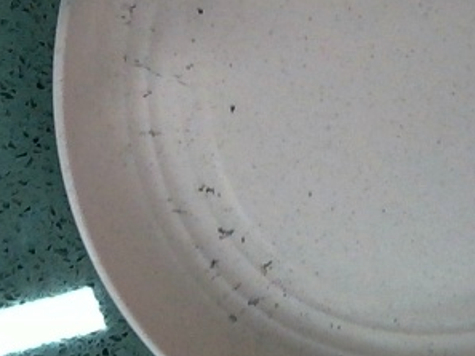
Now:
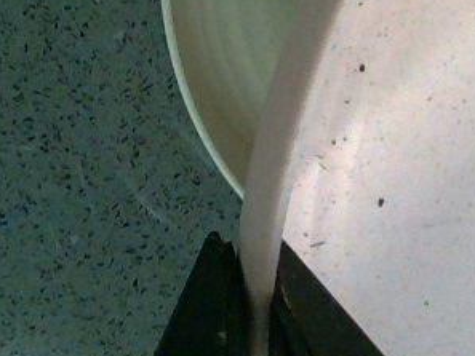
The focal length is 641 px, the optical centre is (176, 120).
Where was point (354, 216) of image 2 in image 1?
moved
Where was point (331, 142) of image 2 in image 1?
moved
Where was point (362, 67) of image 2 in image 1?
moved
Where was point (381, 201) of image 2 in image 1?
moved
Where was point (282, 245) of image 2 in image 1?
on the gripper
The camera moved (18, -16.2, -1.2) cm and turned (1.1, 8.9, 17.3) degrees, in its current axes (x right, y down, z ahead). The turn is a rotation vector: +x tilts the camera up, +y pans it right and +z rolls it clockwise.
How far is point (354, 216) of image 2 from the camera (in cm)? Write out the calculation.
Match in image 1: it moved, so can't triangulate
Estimated depth ≈ 11.6 cm
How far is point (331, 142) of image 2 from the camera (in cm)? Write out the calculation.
Match in image 1: it moved, so can't triangulate
Estimated depth ≈ 11.1 cm
